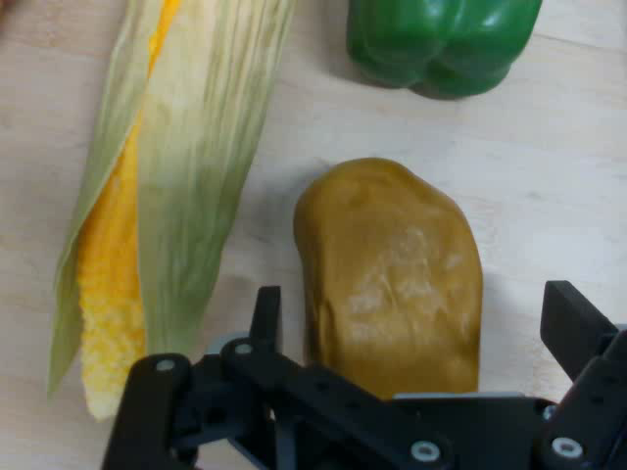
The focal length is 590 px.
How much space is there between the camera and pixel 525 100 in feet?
0.782

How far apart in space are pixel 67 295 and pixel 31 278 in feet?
0.142

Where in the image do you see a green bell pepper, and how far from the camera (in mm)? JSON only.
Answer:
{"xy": [441, 45], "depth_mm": 191}

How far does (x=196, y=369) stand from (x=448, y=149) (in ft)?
0.460

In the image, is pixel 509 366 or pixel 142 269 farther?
pixel 509 366

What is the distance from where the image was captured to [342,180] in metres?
0.185

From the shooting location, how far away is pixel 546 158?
9.22 inches

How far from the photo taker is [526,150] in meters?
0.234

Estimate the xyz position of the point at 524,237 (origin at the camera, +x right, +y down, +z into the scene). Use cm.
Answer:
(8.0, 0.1, 22.8)

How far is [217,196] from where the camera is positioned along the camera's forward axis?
0.187 metres

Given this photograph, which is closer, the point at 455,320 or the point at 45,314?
the point at 455,320

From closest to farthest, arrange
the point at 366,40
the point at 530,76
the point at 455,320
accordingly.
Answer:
1. the point at 455,320
2. the point at 366,40
3. the point at 530,76

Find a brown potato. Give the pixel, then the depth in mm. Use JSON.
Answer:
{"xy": [393, 273], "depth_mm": 172}

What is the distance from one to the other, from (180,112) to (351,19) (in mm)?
76

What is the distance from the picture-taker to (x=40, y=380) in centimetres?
20.7

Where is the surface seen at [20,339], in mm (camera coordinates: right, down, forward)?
(-102, 37, 209)

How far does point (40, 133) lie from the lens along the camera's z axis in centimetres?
22.3

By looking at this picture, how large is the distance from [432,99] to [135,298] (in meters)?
0.137

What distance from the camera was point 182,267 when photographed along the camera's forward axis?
0.179m
